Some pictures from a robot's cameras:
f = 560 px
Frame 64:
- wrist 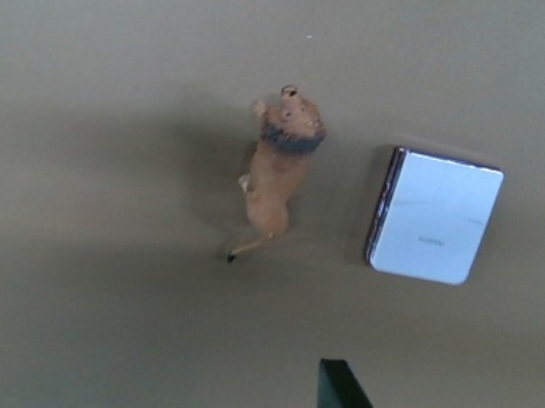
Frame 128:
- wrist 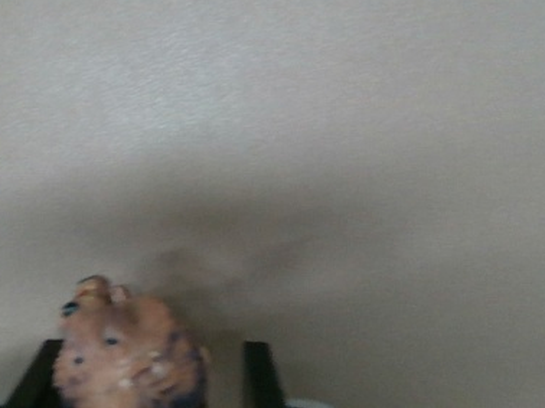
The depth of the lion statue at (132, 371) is 0.11 meters.
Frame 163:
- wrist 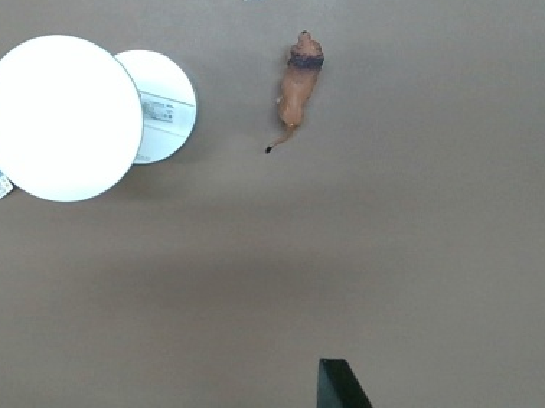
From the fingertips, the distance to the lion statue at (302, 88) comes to 0.42 meters.
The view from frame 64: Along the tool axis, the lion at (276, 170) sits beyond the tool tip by 0.16 meters.
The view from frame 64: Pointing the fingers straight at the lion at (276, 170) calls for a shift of 0.06 meters right and 0.04 meters up.
